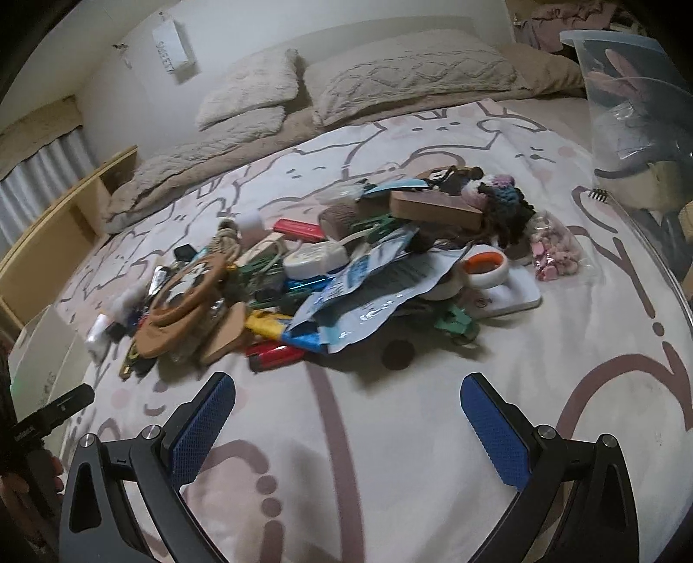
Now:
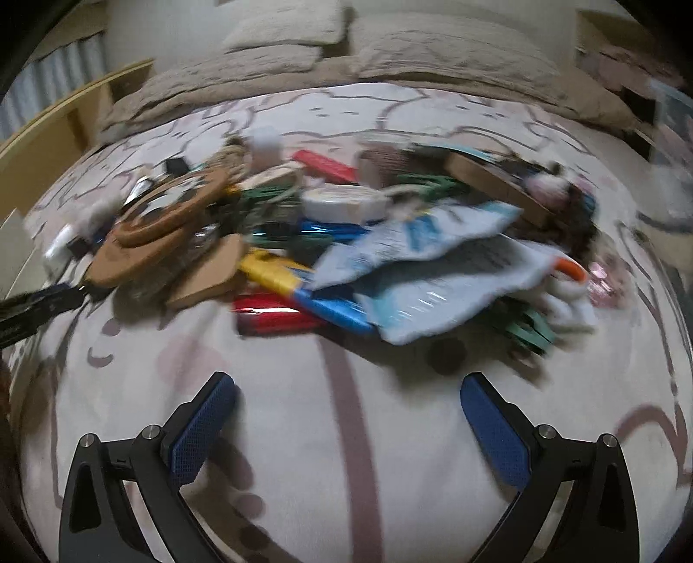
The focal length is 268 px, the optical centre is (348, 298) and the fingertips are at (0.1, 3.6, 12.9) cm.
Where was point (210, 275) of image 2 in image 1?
[227, 335]
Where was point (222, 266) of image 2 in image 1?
[234, 327]
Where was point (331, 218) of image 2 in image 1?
[306, 275]
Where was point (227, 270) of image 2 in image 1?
[238, 329]
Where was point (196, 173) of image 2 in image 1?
[201, 260]
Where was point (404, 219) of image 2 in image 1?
[354, 262]
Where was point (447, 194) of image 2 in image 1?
[390, 229]
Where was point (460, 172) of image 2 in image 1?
[394, 209]
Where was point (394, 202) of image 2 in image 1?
[349, 249]
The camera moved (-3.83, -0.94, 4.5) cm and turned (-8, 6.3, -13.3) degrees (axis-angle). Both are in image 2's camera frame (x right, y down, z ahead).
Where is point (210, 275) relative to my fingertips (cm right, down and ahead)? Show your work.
Match in image 1: (227, 335)
Lens distortion: too large to triangulate
Depth by eye: about 13.8 cm
Right of the camera: about -7.9 cm
Down from the camera: about -1.3 cm
Offset = (right, down, depth) - fingertips = (-7.9, -1.3, 13.8) - (0.1, 3.6, 12.9) = (-8.0, -4.9, 0.9) cm
If I closed now, would that point be between the fingertips? no
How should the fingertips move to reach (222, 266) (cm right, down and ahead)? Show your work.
Match in image 1: (234, 327)
Lens distortion: small
With the camera's turn undone = (234, 327) rotated by (8, -6.3, 13.3) degrees = (198, 258)
Shift in x = 198 - 222 = -24 px
Pixels from centre = 198 - 348 = -150 px
Depth = (focal length * move right - pixels from centre * move ahead) / shift = (268 * (-3.83) - (-150) * 4.5) / (-24) = (-1026.44 - (-675)) / (-24) = -351.44 / (-24) = 14.6 cm
Right of the camera: about -7.5 cm
Down from the camera: about -1.9 cm
Offset = (right, down, depth) - fingertips = (-7.5, -1.9, 14.6) - (0.1, 3.6, 12.9) = (-7.6, -5.5, 1.7) cm
If I closed now, would that point be between the fingertips? no
